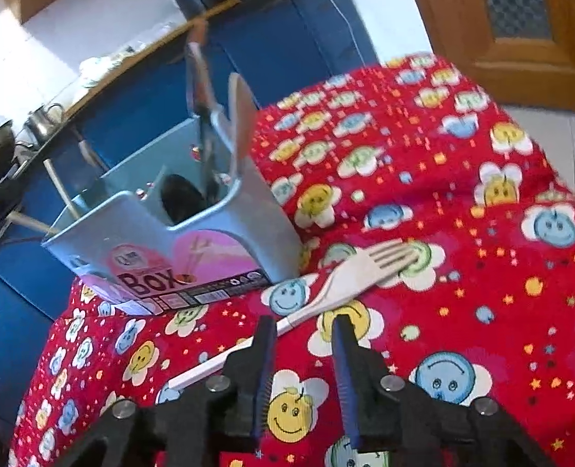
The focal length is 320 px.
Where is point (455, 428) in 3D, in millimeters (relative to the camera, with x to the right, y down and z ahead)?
(42, 49, 60)

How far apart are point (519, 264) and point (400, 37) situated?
56.08 inches

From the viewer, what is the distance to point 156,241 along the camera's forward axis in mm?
182

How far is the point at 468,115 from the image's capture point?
22.3 cm

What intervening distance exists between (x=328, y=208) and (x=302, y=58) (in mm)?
985

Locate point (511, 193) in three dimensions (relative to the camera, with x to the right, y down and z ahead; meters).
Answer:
(0.153, -0.029, 0.175)

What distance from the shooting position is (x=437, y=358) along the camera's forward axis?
0.120 meters

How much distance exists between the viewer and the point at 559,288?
105mm

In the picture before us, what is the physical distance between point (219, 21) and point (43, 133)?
2.257 ft

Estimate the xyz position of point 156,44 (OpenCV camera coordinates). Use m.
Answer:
(-0.333, -0.475, 0.639)

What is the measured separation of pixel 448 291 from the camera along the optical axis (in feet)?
0.451

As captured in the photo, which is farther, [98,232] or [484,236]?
[98,232]

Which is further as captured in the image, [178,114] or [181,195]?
[178,114]

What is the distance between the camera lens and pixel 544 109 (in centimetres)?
91.3

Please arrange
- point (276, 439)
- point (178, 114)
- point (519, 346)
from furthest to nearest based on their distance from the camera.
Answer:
point (178, 114), point (276, 439), point (519, 346)

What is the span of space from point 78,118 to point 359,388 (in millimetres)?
774

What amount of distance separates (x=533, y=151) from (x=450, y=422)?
20.4 cm

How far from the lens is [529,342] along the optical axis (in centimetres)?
10.1

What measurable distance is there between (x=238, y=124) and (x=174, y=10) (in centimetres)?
140.4

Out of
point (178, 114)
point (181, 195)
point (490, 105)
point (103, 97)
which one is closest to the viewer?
point (181, 195)

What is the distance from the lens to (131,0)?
931mm

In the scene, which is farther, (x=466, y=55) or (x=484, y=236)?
(x=466, y=55)

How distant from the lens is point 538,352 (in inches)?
3.74
